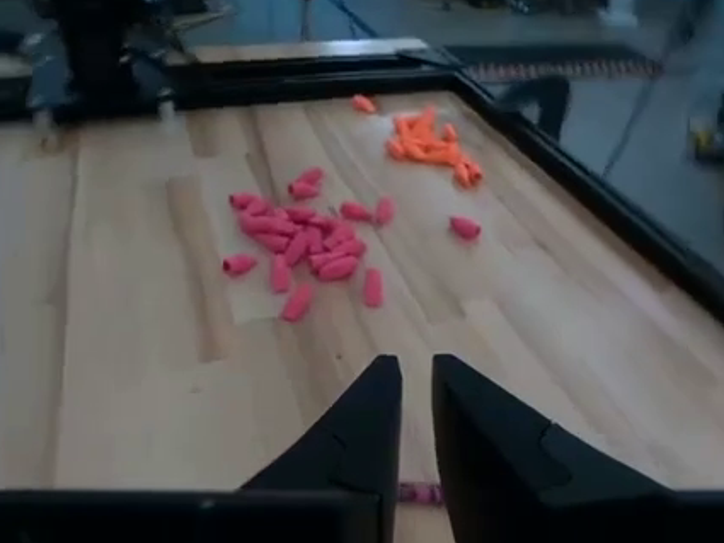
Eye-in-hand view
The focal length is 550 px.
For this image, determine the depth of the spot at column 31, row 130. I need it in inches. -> 19.5 inches
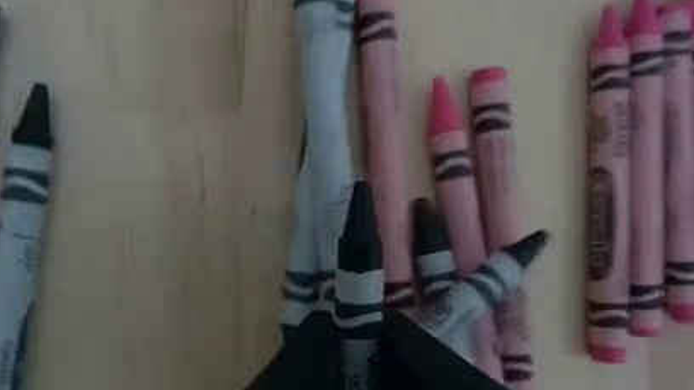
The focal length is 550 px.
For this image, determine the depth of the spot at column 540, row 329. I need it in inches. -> 5.7 inches
